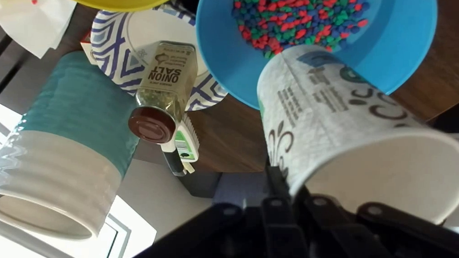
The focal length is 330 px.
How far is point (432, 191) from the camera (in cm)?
16.4
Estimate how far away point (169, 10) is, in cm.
29.2
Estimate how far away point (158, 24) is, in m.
0.343
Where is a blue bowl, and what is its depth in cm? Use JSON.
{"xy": [383, 52], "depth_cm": 28.1}
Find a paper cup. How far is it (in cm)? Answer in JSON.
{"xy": [420, 160], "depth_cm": 16.6}
